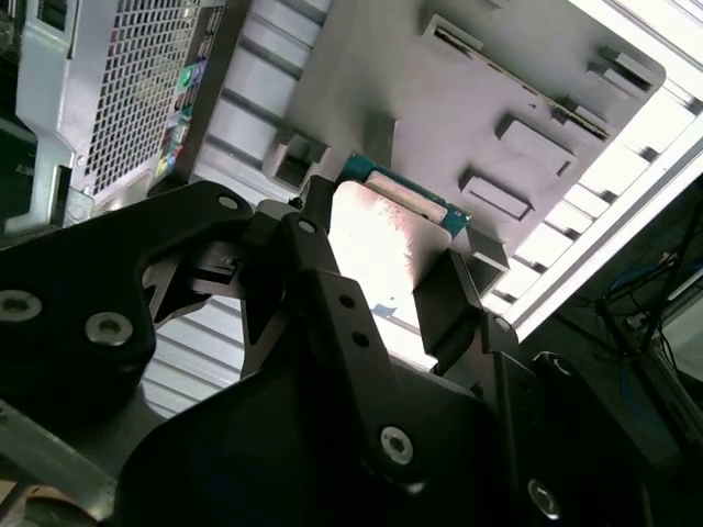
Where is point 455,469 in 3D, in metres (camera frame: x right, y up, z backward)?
(0.018, -0.035, -0.072)

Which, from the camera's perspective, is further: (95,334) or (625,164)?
(625,164)

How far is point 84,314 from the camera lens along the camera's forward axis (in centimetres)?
6.5

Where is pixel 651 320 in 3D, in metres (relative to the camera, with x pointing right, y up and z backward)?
(0.751, -0.150, -1.071)

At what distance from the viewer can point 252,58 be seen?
0.312m

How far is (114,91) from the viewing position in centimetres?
20.3

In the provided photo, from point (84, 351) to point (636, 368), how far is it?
1.228m

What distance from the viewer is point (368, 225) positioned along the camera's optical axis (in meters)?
0.154

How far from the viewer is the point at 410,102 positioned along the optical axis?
313mm

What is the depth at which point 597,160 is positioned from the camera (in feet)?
1.069

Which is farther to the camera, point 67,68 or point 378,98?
point 378,98

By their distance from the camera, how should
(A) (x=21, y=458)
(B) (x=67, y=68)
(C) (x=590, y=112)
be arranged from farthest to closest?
(C) (x=590, y=112) > (B) (x=67, y=68) > (A) (x=21, y=458)

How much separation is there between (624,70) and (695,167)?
11.1cm

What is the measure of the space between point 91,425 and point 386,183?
4.09 inches

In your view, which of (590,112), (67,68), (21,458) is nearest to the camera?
(21,458)

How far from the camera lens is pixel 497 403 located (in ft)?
0.282

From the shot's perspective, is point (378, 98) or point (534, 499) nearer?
point (534, 499)

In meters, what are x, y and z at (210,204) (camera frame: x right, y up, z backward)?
(-0.034, 0.013, -0.106)

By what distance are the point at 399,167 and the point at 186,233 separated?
265 millimetres

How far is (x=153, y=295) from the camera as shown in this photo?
0.091 meters

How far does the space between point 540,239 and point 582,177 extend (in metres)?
0.060

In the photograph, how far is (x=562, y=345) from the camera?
1.461 metres

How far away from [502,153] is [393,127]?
0.087 m
